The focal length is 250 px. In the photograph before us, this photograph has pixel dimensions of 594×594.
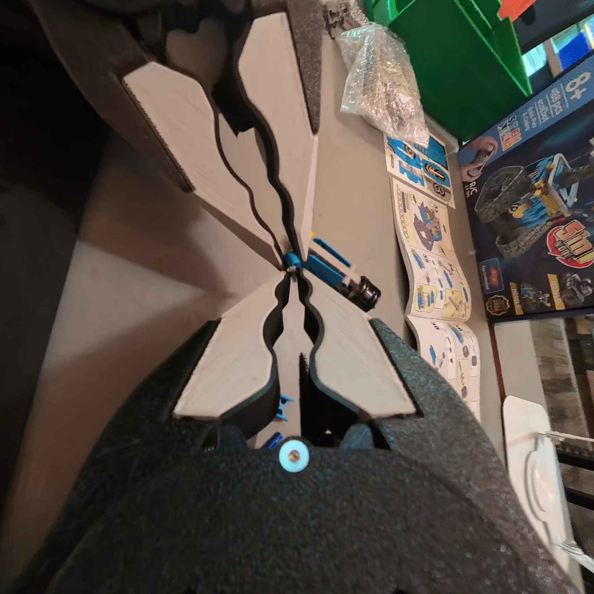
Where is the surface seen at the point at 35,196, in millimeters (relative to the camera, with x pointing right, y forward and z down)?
(-128, 122, -49)

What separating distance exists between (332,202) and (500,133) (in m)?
0.36

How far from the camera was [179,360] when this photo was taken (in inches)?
3.07

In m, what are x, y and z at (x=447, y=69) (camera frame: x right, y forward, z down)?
(0.215, 0.356, -0.325)

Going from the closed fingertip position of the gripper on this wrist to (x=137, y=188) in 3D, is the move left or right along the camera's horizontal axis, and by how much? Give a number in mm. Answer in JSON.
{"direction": "left", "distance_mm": 103}

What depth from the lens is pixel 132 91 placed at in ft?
0.29

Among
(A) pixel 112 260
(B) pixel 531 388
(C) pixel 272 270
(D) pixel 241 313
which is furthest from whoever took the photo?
(B) pixel 531 388

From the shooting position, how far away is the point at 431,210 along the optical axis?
0.36m

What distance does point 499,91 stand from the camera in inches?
15.06

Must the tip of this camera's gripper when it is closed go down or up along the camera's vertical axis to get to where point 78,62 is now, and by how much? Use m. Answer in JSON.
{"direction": "up", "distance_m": 0.062}

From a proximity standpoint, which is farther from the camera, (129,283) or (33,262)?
(129,283)

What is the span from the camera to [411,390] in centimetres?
6.9

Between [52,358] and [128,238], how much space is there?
2.99 inches

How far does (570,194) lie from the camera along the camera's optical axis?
1.042 feet

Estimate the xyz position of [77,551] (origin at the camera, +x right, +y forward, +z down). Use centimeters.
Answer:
(-3.5, 4.0, 4.1)

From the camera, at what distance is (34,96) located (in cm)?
12.8

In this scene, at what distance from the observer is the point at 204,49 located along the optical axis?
10.3 cm

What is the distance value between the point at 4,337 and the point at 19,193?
0.07m

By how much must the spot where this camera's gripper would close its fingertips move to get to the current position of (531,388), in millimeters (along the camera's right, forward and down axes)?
(405, 277, 173)

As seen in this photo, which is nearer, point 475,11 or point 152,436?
point 152,436

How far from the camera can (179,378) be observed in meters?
0.07

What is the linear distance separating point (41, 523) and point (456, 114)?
0.65m

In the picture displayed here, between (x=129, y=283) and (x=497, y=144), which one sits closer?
(x=129, y=283)

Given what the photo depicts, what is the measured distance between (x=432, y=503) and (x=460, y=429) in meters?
0.02

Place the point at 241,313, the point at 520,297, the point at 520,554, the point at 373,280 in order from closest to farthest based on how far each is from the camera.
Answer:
the point at 520,554
the point at 241,313
the point at 373,280
the point at 520,297

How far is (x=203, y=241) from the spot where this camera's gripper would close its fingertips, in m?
0.08

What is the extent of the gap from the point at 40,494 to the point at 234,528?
0.457 ft
